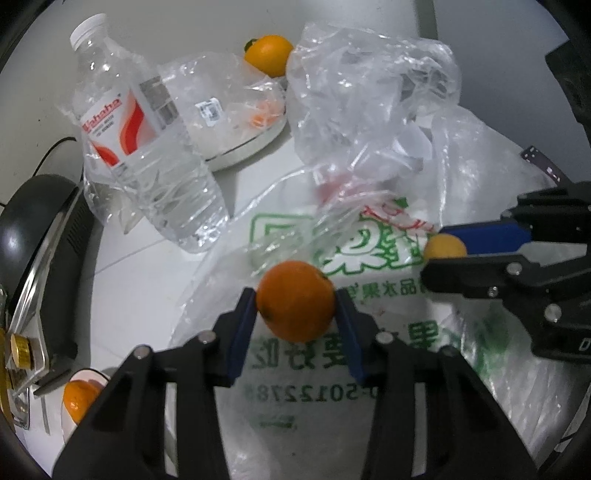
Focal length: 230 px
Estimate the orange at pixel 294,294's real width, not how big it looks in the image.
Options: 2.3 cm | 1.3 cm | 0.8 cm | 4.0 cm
4.0 cm
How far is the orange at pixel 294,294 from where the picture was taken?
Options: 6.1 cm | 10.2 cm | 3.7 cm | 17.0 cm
10.2 cm
